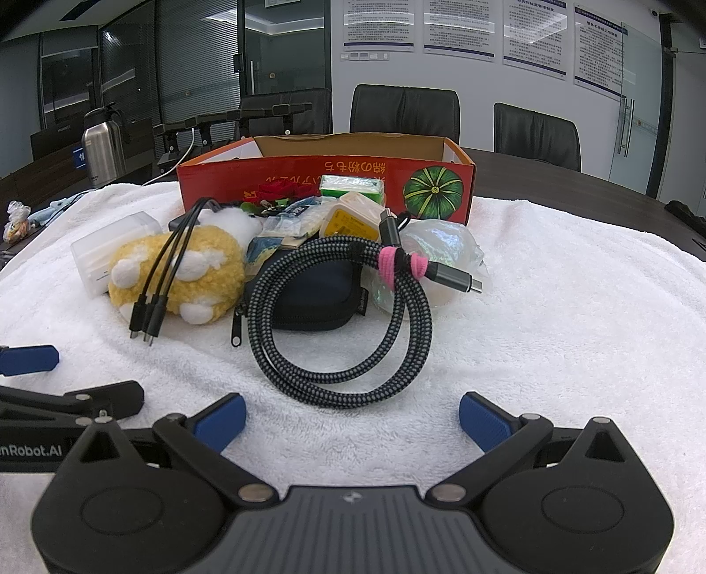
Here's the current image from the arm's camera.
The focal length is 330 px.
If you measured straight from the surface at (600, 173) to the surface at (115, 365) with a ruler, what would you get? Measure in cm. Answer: Roughly 346.4 centimeters
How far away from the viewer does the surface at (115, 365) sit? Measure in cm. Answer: Roughly 16.8 centimeters
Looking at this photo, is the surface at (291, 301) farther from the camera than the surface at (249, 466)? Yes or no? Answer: Yes
